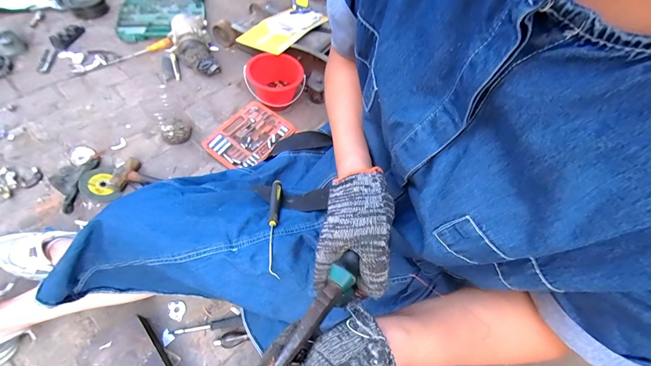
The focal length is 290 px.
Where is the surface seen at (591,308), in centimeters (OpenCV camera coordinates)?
(19.8, 9.4, 21.7)

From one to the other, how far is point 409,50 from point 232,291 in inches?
13.89

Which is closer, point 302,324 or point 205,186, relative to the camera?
point 302,324

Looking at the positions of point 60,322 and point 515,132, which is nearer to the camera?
point 515,132

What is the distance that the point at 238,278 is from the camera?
38.5 centimetres

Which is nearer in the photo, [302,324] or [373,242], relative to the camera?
[302,324]

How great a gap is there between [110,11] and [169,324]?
3.840ft

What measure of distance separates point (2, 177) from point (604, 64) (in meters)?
1.120

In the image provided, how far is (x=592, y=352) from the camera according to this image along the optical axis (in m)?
0.227

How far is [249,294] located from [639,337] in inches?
14.68

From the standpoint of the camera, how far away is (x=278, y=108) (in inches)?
39.85

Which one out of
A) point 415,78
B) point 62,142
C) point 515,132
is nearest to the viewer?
point 515,132

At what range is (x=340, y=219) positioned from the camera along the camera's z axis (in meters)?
0.259

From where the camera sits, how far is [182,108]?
94.5 cm

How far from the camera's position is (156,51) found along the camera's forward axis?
1.072m

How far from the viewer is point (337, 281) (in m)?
0.236

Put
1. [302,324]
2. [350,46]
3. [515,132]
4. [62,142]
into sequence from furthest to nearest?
1. [62,142]
2. [350,46]
3. [302,324]
4. [515,132]

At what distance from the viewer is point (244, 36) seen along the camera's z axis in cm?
103.2

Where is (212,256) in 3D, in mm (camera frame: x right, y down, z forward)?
(-147, 95, 379)

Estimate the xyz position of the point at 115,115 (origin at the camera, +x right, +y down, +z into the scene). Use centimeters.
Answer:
(-65.3, -20.8, 90.3)

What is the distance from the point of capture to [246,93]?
40.84 inches

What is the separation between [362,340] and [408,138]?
16.4cm

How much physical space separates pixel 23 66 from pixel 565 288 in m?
1.392
